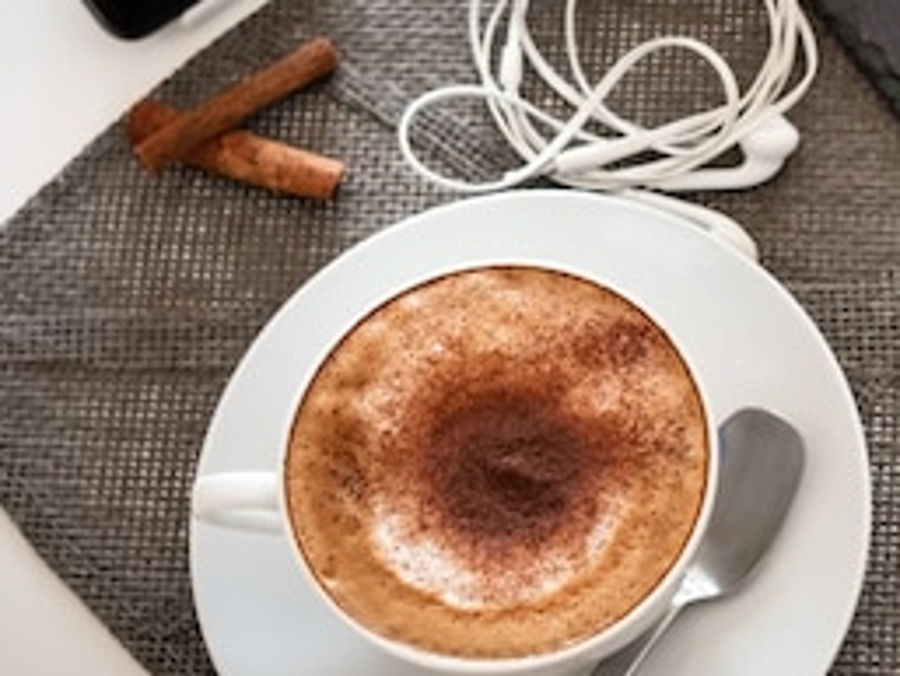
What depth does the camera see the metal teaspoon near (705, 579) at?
~26.2 inches
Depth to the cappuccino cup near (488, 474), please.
~25.1 inches
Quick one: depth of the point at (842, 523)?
~26.4 inches
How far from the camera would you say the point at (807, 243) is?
~28.7 inches
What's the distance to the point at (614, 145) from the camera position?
~28.6 inches
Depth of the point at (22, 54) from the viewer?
~29.8 inches
